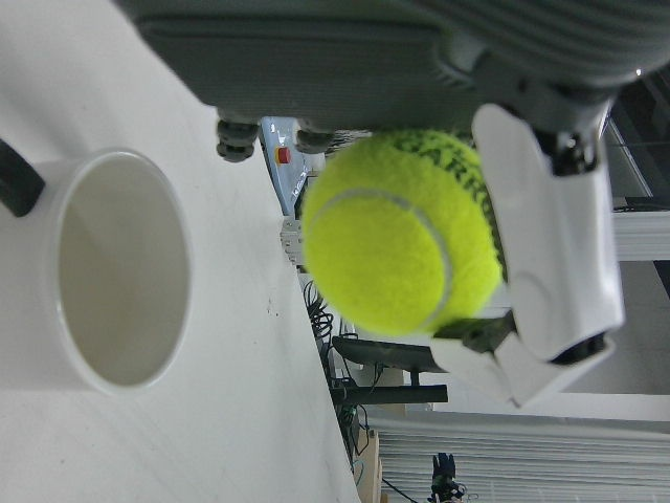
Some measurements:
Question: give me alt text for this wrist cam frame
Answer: A robot hand grips a round object above a white surface, next to a white cup-like container.

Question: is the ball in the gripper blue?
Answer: No, it's yellow-green.

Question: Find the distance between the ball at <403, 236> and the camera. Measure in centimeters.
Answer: 12.8 centimeters.

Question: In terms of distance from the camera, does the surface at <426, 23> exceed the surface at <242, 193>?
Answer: No.

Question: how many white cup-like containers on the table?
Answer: Just one.

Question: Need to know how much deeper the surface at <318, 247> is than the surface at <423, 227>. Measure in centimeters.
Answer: 3.6 centimeters.

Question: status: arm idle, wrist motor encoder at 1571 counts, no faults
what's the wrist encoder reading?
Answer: 1571 counts

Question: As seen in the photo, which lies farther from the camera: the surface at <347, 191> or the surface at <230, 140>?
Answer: The surface at <230, 140>.

